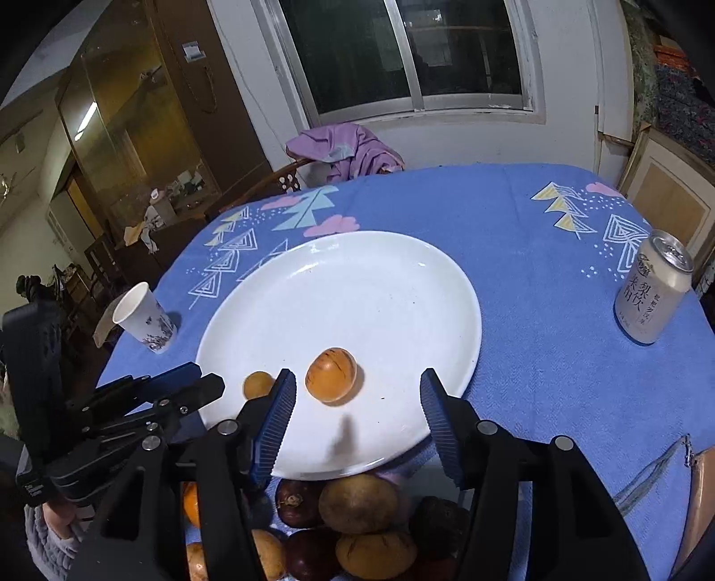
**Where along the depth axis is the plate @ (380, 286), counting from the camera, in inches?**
Somewhere near 10.9 in.

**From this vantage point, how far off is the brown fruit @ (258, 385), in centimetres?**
Depth: 20.2 cm.

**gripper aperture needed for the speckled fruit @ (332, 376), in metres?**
That'd be about 0.041 m.

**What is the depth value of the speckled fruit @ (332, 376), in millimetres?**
Approximately 184 mm.

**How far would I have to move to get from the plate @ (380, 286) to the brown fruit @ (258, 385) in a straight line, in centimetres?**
Just about 15.1 cm.

